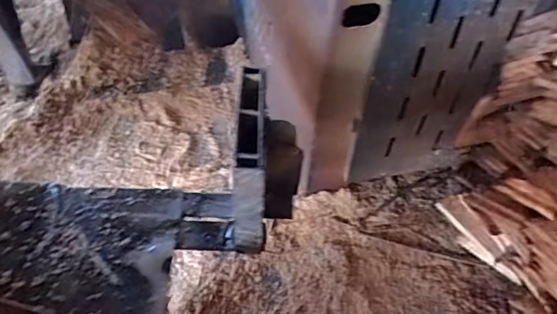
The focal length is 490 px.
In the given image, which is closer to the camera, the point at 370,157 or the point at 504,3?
the point at 504,3

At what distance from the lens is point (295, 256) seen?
1575 mm

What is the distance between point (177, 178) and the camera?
177.3 centimetres

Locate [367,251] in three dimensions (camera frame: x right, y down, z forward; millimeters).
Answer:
(286, 303, 1603)

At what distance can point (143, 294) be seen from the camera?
25.62 inches

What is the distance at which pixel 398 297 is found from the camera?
1516 millimetres

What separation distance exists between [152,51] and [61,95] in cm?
46.7

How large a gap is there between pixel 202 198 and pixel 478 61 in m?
0.94

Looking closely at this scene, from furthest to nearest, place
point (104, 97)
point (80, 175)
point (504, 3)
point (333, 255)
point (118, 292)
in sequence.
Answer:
point (104, 97) > point (80, 175) > point (333, 255) > point (504, 3) > point (118, 292)

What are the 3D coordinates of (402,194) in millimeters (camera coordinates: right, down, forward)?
(443, 134, 1797)

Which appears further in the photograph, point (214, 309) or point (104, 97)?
point (104, 97)

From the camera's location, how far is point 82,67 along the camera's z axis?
2.12 m

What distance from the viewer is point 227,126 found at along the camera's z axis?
77.25 inches

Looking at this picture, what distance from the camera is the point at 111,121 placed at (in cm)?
201.3

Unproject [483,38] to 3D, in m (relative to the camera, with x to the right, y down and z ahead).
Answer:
(0.528, -0.306, 1.309)

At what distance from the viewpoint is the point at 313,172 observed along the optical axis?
160.4 cm

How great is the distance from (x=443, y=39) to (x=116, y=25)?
60.59 inches

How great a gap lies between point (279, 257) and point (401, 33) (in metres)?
0.76

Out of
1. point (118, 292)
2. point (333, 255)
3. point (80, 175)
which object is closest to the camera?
point (118, 292)

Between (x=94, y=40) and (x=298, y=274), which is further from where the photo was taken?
(x=94, y=40)

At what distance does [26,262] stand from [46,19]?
2118 mm

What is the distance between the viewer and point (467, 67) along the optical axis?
4.523 ft

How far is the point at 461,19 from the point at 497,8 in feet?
0.29
